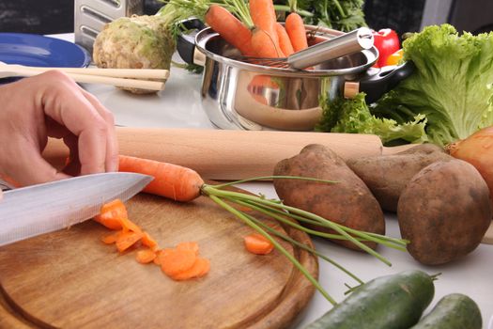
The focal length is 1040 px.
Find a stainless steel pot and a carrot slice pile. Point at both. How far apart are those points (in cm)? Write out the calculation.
Stainless steel pot: at (279, 86), depth ≈ 100.6 cm
Carrot slice pile: at (151, 251), depth ≈ 81.8 cm
Gap across the image ≈ 18.0 cm
Depth gap = 100.6 − 81.8 = 18.8 cm
Distance = √(gap across the image² + depth gap²) = √(18.0² + 18.8²) = 26.0 cm
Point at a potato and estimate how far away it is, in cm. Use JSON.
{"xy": [329, 195], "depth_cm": 85.5}
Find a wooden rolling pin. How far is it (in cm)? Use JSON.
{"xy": [229, 148], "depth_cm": 96.3}
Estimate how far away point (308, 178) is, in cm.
86.3
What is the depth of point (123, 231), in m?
0.835
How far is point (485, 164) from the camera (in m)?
0.891
